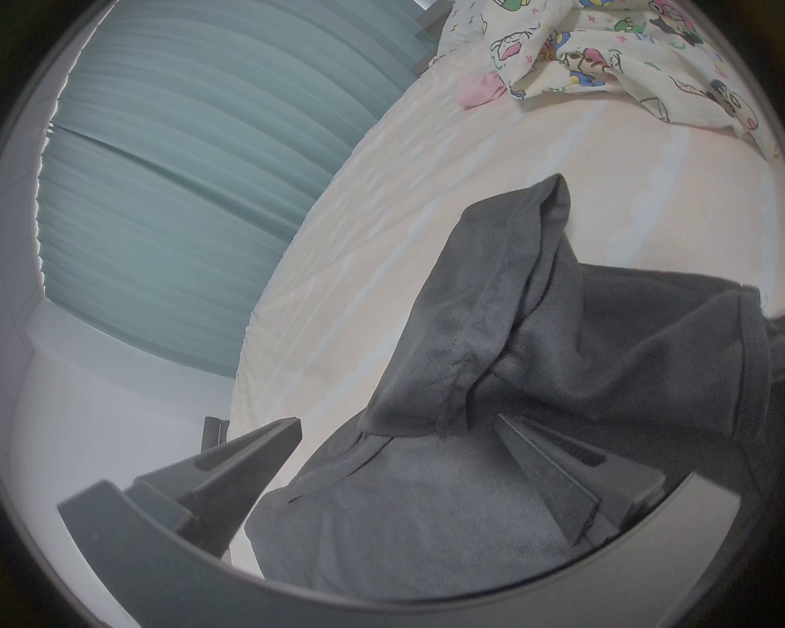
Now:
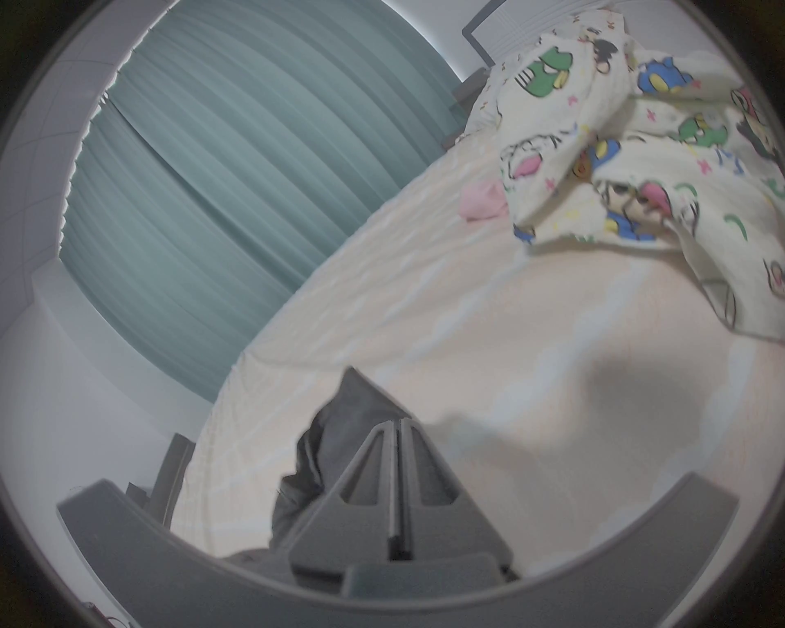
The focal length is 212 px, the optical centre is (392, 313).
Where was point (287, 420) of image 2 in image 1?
[335, 302]
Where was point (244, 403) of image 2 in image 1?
[274, 336]
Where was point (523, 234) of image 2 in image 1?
[518, 93]
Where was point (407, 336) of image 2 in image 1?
[441, 183]
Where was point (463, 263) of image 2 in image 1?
[473, 130]
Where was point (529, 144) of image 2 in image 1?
[510, 38]
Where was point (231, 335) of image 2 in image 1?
[235, 304]
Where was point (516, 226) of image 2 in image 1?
[512, 88]
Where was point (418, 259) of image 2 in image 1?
[429, 144]
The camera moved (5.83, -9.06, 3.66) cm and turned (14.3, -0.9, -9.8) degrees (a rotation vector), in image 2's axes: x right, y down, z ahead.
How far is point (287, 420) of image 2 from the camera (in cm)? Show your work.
In image 1: (335, 302)
Lens distortion: too large to triangulate
Depth by eye ≈ 22.9 cm
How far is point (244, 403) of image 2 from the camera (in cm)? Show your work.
In image 1: (274, 336)
Lens distortion: too large to triangulate
Depth by eye ≈ 41.5 cm
